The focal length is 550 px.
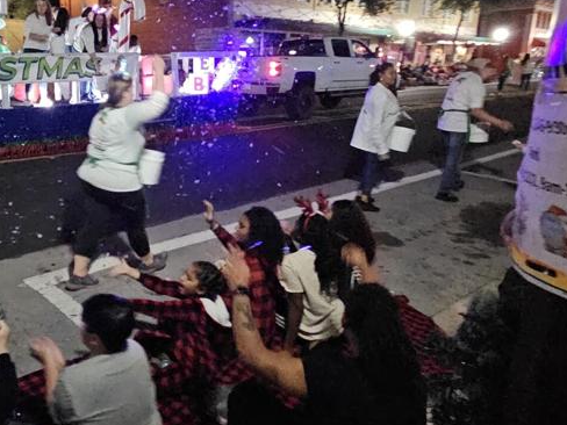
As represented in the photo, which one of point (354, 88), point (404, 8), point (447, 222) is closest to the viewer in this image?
point (447, 222)

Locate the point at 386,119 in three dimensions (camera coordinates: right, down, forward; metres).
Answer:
(1.16, -1.13, 6.99)

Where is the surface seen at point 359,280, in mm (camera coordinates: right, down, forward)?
(414, 395, 3421)

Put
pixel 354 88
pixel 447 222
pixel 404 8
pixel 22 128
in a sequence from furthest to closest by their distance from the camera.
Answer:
1. pixel 404 8
2. pixel 354 88
3. pixel 22 128
4. pixel 447 222

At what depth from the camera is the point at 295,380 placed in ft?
7.11

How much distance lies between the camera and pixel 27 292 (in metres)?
4.14

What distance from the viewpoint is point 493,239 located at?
6769 millimetres

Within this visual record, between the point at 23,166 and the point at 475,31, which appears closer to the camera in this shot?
the point at 23,166

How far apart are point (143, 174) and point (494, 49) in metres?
47.7

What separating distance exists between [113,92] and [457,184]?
5.58m

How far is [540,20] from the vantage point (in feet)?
164

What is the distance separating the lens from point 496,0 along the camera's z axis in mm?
36580

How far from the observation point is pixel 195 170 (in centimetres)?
853

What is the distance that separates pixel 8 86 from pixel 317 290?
7.39 metres

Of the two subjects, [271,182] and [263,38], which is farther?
[263,38]

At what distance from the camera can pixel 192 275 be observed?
10.4ft

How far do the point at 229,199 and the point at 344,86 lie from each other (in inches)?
416

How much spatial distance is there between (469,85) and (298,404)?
228 inches

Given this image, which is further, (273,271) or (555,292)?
(273,271)

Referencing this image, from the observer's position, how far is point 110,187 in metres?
4.18

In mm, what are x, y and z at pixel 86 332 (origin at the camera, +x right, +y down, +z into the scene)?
(-777, 479, 2082)

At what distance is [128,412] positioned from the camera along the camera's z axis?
6.67 ft

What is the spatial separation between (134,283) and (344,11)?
28.6 metres
